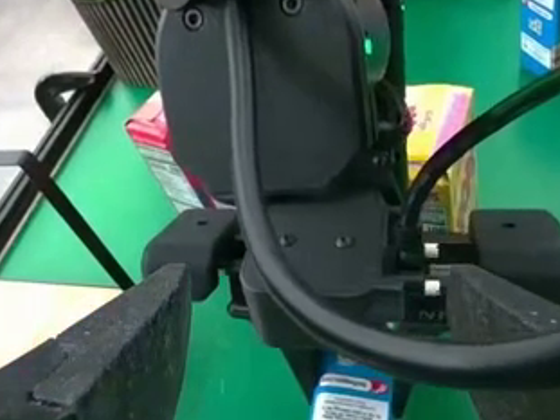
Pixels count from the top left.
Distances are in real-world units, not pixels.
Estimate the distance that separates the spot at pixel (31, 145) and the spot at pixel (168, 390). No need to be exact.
roughly 2314 millimetres
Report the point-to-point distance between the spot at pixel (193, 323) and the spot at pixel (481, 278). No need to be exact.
roughly 351 millimetres
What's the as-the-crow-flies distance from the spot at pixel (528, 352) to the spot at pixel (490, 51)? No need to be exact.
roughly 510 millimetres
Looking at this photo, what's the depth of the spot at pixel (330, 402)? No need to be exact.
roughly 286 millimetres
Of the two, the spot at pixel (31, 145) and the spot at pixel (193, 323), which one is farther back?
the spot at pixel (31, 145)
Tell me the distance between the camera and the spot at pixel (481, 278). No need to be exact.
roughly 100 millimetres
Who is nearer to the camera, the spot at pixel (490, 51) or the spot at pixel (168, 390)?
the spot at pixel (168, 390)
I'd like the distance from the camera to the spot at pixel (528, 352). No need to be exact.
roughly 75 millimetres
